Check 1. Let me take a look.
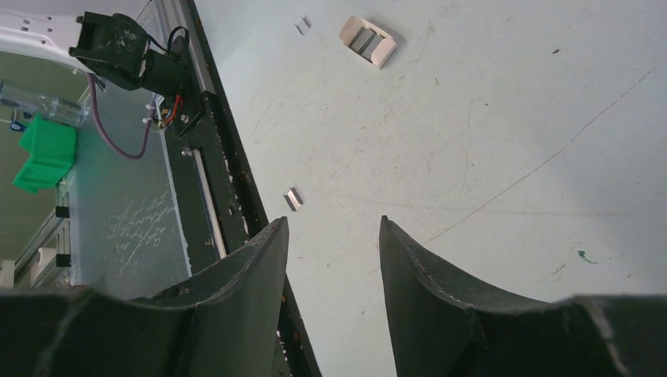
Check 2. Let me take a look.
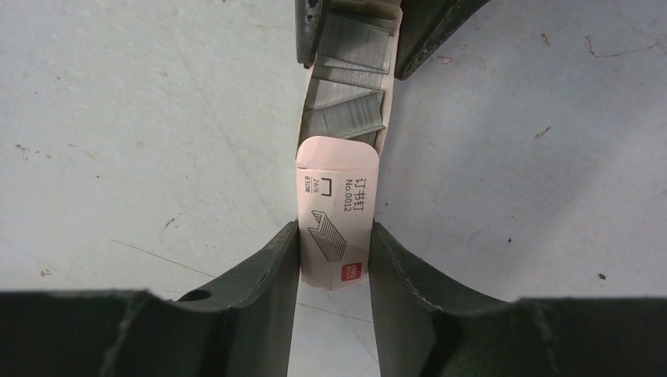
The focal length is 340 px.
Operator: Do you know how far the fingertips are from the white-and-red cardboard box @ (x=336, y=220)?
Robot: 24mm
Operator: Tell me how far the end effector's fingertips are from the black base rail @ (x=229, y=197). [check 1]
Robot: 338mm
